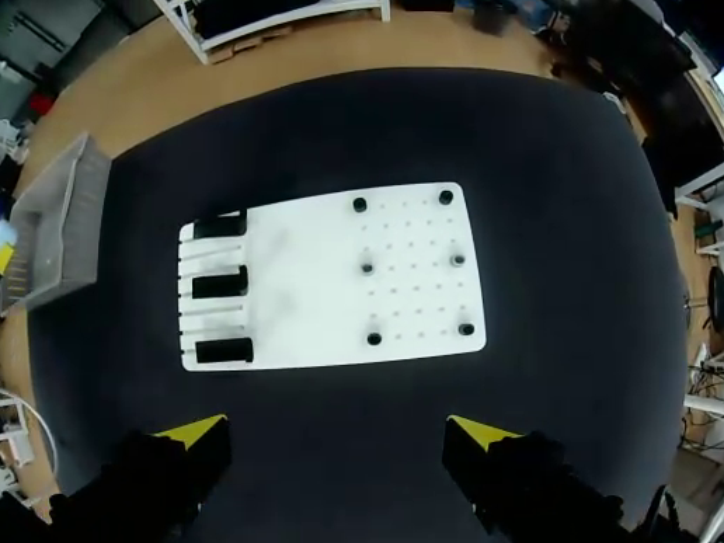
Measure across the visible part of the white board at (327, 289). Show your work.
Real span ≈ 16.0 cm
Opposite edges: (319, 195), (335, 366)
Span in pixels = √((335 − 319)² + (366 − 195)²) = 172 px
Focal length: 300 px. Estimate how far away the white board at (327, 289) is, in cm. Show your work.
Distance from the camera = focal length × real span ÷ span in pixels = 300 × 16.0 ÷ 172 = 27.9 cm
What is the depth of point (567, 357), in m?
0.240
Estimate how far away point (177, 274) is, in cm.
28.7
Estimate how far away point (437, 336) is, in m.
0.251
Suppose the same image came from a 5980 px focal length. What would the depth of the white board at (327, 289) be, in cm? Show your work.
Distance from the camera = focal length × real span ÷ span in pixels = 5980 × 16.0 ÷ 172 = 556.3 cm
